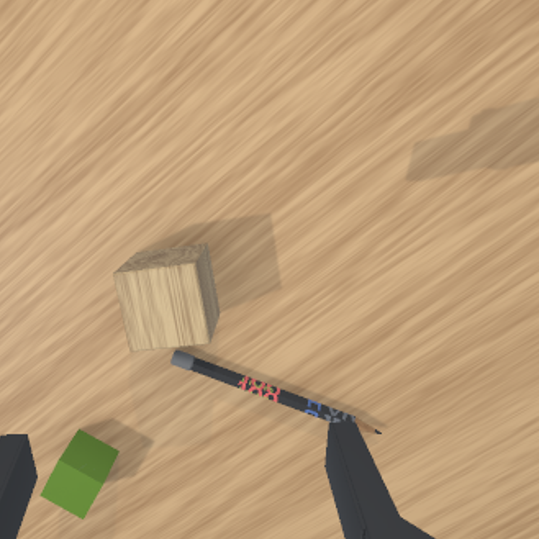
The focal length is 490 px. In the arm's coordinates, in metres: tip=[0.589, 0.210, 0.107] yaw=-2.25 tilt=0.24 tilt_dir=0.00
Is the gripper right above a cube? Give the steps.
Cube: pixel (167, 297)
Where the gripper would land: (232, 281)
Gap right in the image ≈ -0.029 m
Gap up in the image ≈ 0.006 m, after correcting for the viewing angle (in raw pixels, the point is below the landing spot)
Image right, in the arm's axes = (cos(yaw), sin(yaw)) = (cos(-2.25), sin(-2.25)) = (-0.628, -0.778)
Image up, in the arm's axes = (-sin(yaw), cos(yaw)) = (0.778, -0.628)
Move = gap right × image right + gap up × image up = -0.029 × (-0.628, -0.778) + 0.006 × (0.778, -0.628) = (0.023, 0.019) m
Goal = tip + move = (0.589, 0.210) + (0.023, 0.019) = (0.612, 0.229) m
Distance to move = √(0.023² + 0.019²) = 0.030 m
Lined up (within 0.02 m)? 0.030 ≥ 0.02, so no
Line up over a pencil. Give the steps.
Pencil: pixel (266, 390)
Where the gripper would land: (232, 281)
Gap right in the image ≈ 0.019 m
Gap up in the image ≈ -0.067 m
Image right, in the arm's axes = (cos(yaw), sin(yaw)) = (cos(-2.25), sin(-2.25)) = (-0.628, -0.778)
Image up, in the arm's axes = (-sin(yaw), cos(yaw)) = (0.778, -0.628)
Move = gap right × image right + gap up × image up = 0.019 × (-0.628, -0.778) + (-0.067) × (0.778, -0.628) = (-0.064, 0.027) m
Goal = tip + move = (0.589, 0.210) + (-0.064, 0.027) = (0.525, 0.237) m
Distance to move = √((-0.064)² + 0.027²) = 0.069 m
Already lined up (within 0.02 m)? 0.069 ≥ 0.02, so no
